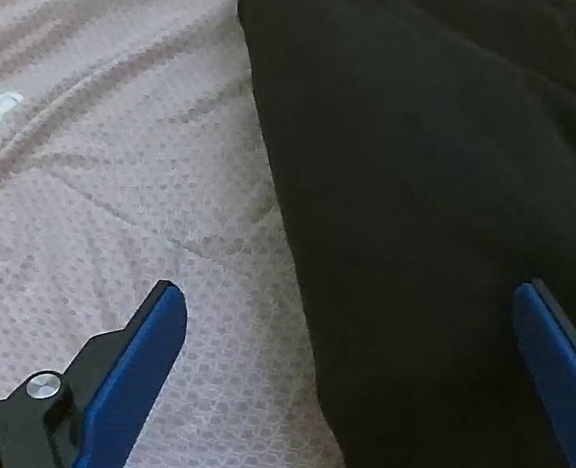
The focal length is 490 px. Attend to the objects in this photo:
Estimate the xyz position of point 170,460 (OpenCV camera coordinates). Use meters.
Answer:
(-0.038, 0.071, 0.137)

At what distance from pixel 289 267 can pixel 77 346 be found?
0.082 m

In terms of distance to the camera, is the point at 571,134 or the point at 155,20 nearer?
the point at 571,134

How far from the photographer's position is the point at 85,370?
8.5 cm

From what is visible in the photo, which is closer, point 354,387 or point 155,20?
point 354,387

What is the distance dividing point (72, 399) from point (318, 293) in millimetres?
79

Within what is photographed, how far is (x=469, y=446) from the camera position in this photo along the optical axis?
114mm

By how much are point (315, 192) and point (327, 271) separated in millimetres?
25

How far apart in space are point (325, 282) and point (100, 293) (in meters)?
0.084

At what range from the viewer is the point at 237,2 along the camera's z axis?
0.215 meters

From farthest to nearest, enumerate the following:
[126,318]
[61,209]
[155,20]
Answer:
[155,20] > [61,209] > [126,318]

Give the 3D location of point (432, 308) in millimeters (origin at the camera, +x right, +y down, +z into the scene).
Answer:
(37, 20, 122)

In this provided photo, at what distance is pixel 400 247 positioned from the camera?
13.0cm

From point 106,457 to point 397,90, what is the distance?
131 millimetres

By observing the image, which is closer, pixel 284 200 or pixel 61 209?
pixel 284 200

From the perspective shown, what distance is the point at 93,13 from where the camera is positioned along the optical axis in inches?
9.17

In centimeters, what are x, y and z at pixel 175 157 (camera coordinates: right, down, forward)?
(-4.7, -3.1, 19.8)

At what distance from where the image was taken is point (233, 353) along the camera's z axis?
0.518 ft

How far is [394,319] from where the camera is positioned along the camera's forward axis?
125mm

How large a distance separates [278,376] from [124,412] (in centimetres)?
7.7

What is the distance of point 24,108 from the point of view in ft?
0.671

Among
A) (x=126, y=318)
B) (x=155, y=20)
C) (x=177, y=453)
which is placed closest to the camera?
(x=177, y=453)

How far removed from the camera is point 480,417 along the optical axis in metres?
0.114
